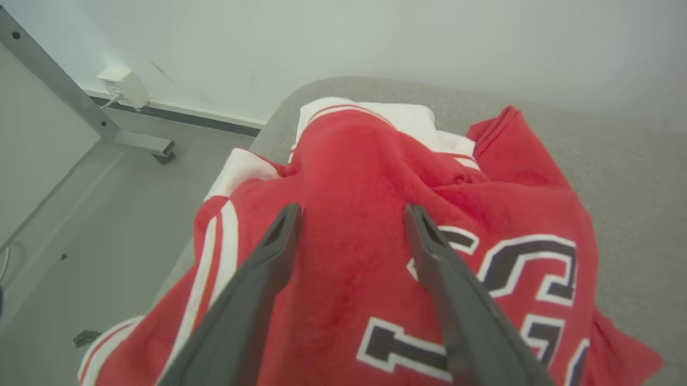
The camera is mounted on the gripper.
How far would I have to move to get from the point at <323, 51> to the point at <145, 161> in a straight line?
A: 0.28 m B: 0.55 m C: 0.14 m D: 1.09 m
B
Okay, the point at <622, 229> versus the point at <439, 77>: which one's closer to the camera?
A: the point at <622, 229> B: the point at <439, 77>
A
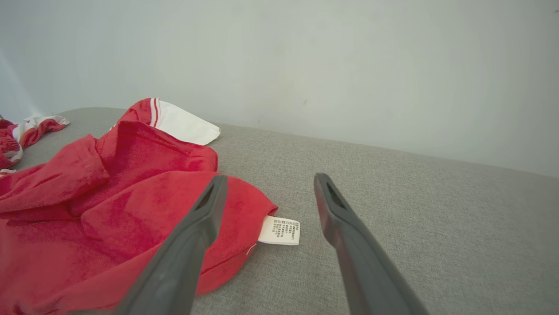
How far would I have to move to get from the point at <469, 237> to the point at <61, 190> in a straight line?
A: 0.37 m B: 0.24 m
A
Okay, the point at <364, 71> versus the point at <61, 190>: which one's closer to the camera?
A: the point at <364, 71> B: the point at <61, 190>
B
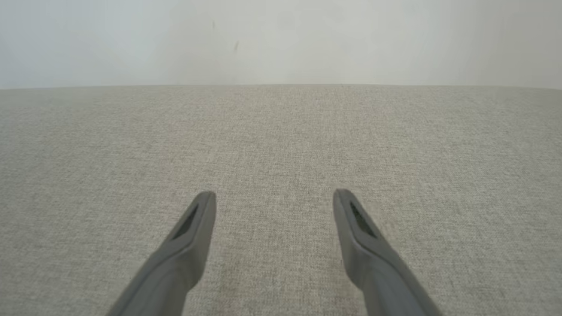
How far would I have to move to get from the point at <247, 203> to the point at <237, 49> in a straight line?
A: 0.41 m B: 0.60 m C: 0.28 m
A
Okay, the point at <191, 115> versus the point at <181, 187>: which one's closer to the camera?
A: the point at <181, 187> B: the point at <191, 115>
A
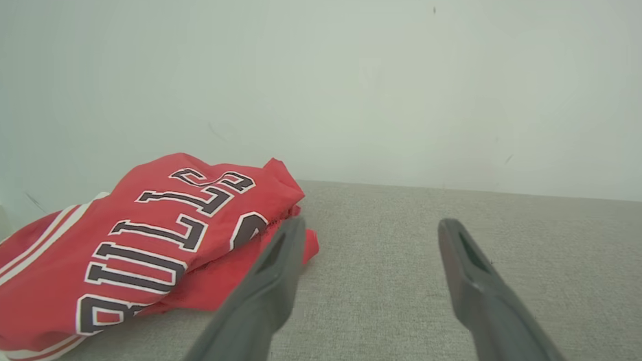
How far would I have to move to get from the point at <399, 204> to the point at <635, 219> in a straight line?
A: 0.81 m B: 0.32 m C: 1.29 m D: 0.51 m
B
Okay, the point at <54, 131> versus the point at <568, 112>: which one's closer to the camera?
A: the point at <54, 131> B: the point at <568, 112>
B
